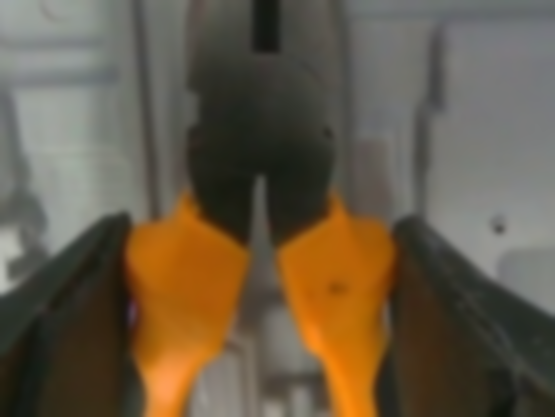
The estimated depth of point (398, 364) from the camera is 5 inches.
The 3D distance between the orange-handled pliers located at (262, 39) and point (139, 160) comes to 2 inches.
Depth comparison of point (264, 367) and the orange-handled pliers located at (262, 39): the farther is point (264, 367).
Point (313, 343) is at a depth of 5 inches.
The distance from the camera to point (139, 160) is 7 inches.
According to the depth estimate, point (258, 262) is 7 inches from the camera.
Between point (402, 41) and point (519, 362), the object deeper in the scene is point (402, 41).
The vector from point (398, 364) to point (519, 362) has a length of 2 inches.
